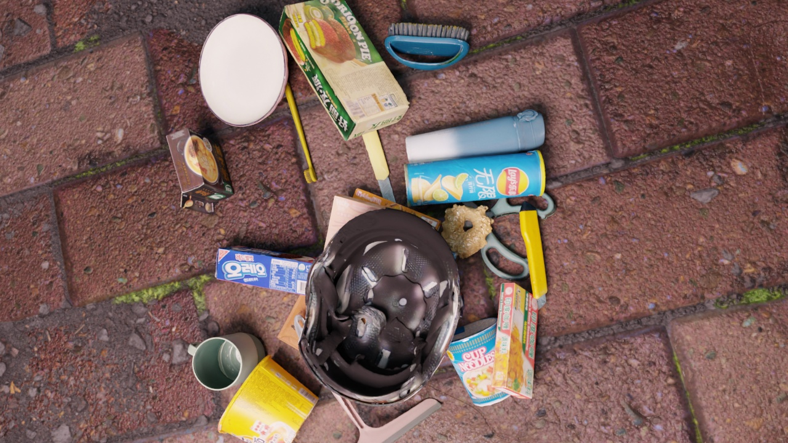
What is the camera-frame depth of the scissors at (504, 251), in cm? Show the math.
Edges: (464, 205), (555, 205)
Physical size across the view ≈ 14.7 cm
Apparent size = 555 - 464 = 91 px
Focal length ≈ 560 px
Depth = focal length * physical size / apparent size = 560 * 14.7 / 91 = 90.5 cm
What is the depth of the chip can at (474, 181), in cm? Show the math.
Edges: (405, 184), (545, 172)
Physical size across the view ≈ 21.9 cm
Apparent size = sqrt((545 - 405)^2 + (184 - 172)^2) = 141 px
Depth = focal length * physical size / apparent size = 560 * 21.9 / 141 = 87.0 cm
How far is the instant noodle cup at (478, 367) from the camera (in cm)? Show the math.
Edges: (469, 323), (484, 406)
Physical size across the view ≈ 12.9 cm
Apparent size = sqrt((484 - 469)^2 + (406 - 323)^2) = 84 px
Depth = focal length * physical size / apparent size = 560 * 12.9 / 84 = 86.0 cm
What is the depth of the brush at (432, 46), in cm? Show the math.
Edges: (384, 43), (469, 48)
Physical size across the view ≈ 14.3 cm
Apparent size = sqrt((469 - 384)^2 + (48 - 43)^2) = 85 px
Depth = focal length * physical size / apparent size = 560 * 14.3 / 85 = 94.2 cm
